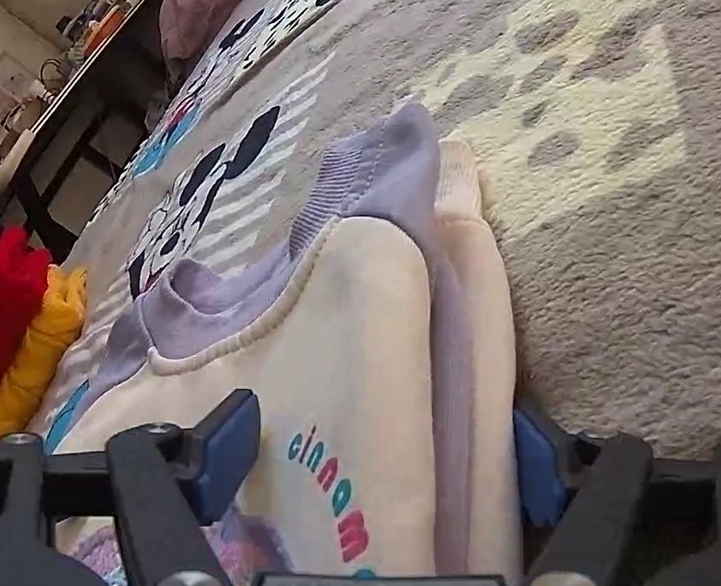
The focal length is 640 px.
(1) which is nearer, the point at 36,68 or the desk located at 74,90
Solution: desk located at 74,90
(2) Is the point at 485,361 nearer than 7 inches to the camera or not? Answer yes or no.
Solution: Yes.
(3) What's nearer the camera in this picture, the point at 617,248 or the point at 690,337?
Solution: point at 690,337
